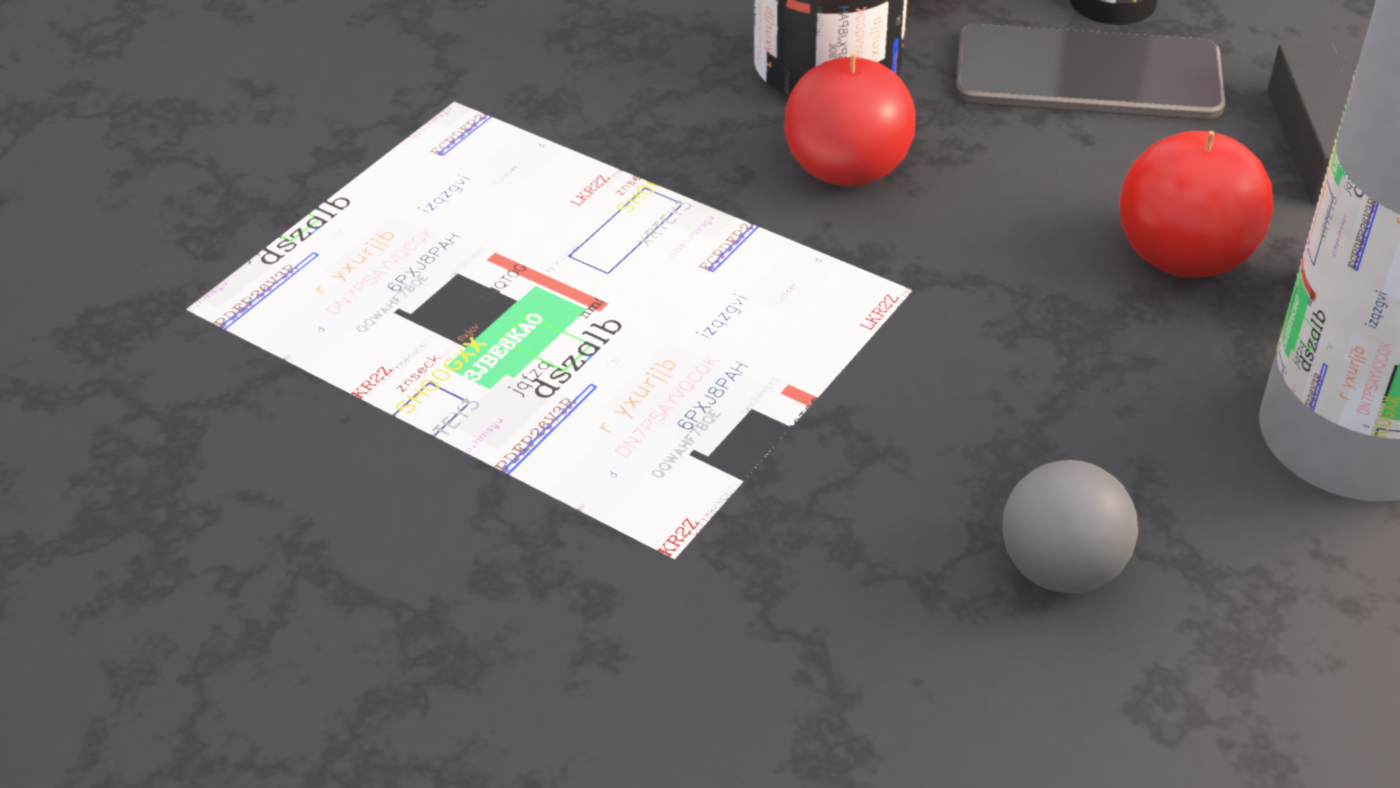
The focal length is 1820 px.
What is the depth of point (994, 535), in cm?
79.7
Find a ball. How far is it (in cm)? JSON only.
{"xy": [1070, 526], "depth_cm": 73.6}
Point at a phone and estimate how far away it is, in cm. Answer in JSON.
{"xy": [1090, 71], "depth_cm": 103.2}
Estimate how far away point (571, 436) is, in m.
0.84
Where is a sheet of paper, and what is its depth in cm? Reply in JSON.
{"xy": [559, 320], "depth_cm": 90.1}
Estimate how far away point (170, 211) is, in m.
0.97
